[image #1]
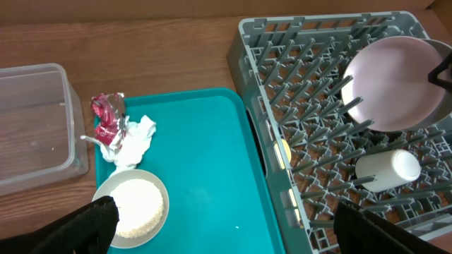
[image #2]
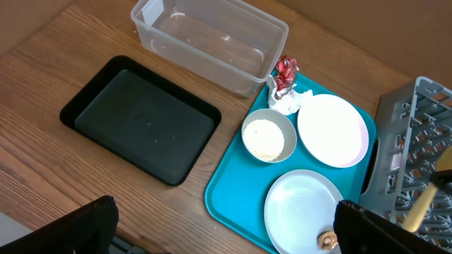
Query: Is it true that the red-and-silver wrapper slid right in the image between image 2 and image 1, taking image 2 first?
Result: No.
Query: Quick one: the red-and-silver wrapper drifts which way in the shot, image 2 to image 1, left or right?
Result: Left.
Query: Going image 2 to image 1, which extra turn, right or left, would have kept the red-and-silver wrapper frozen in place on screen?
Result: Left.
